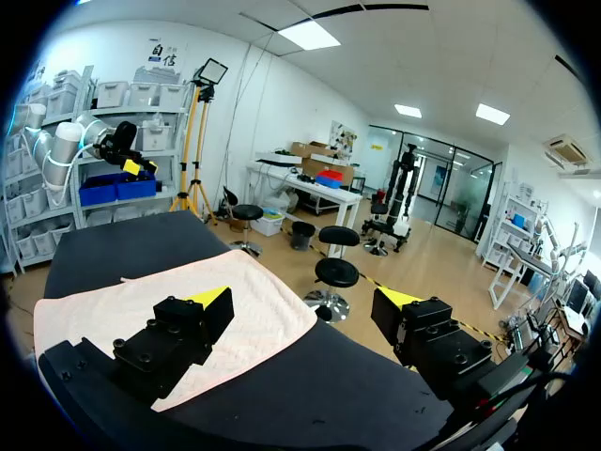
The surface at (239, 325) is at a depth of 0.4 m.
The estimated distance from the surface at (364, 324) to the surface at (239, 325) is 1.2 m.
Of the surface at (374, 267) and the surface at (260, 149), the camera is farther from the surface at (260, 149).
Measured point to point, the surface at (237, 121) and the surface at (260, 149) are 0.5 m apart.
The surface at (364, 324) is at a depth of 1.3 m.
In the real scene, the surface at (264, 304) and the surface at (374, 267) are separated by 1.8 m, point to point.
